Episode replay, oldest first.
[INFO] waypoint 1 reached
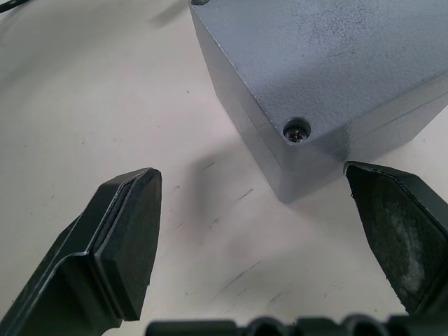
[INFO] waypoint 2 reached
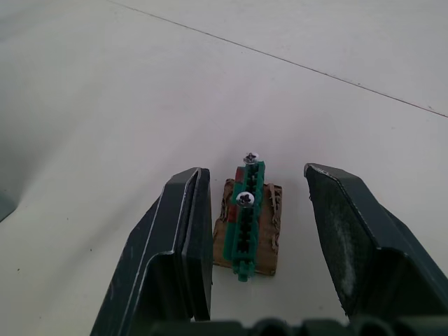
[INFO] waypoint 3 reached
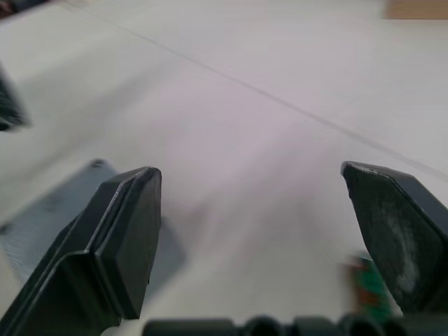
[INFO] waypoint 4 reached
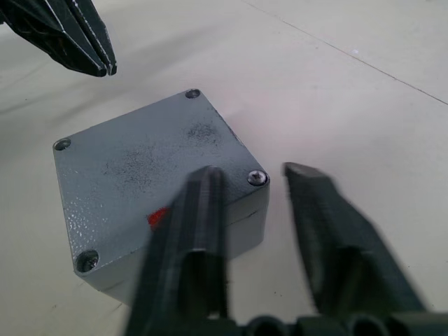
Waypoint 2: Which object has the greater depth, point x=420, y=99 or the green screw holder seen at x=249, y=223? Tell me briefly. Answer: It would be point x=420, y=99.
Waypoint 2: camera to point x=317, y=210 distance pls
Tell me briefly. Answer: Somewhere near 9.0 cm.
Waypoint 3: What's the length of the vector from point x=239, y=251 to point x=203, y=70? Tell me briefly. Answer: Around 24.1 cm.
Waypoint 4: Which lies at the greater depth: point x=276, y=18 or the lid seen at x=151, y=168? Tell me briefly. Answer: Point x=276, y=18, it's more distant.
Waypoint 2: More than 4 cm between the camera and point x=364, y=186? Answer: yep
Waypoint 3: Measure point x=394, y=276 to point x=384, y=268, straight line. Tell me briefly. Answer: Straight line: 0.5 cm.
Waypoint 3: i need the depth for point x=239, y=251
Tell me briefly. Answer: 16.1 cm from the camera.
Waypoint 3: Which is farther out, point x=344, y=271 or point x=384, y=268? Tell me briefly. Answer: I think point x=344, y=271.
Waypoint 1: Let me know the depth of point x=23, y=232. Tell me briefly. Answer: Somewhere near 13.3 cm.
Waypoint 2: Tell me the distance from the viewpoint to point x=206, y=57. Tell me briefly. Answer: It's 19.0 cm away.
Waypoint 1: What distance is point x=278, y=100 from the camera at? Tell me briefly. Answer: That's 7.3 cm.
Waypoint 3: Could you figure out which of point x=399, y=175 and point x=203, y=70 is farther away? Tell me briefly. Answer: It would be point x=203, y=70.
